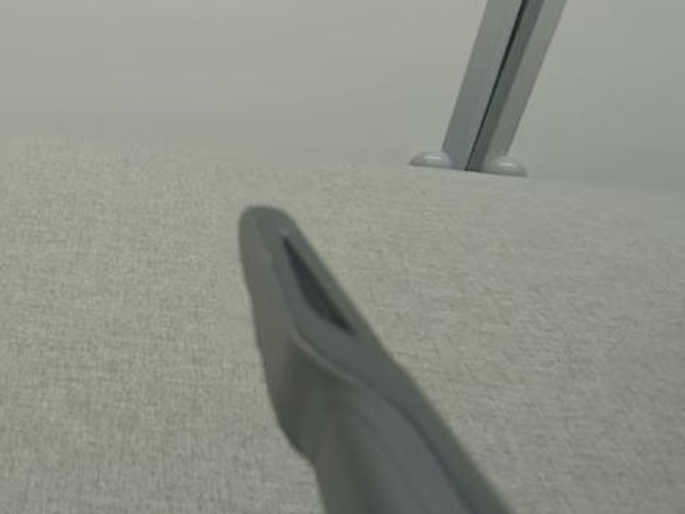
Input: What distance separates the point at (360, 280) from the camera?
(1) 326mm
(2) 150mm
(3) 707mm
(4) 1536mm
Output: (1) 326mm
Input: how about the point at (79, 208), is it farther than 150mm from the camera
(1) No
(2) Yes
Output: (2) Yes
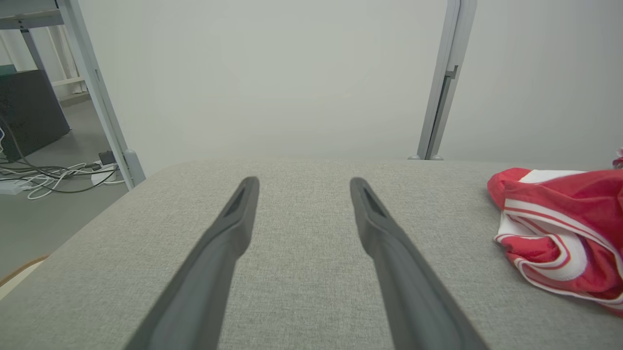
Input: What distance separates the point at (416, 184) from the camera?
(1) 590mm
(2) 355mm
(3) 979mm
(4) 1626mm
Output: (2) 355mm
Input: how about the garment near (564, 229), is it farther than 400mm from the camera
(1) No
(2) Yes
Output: (1) No
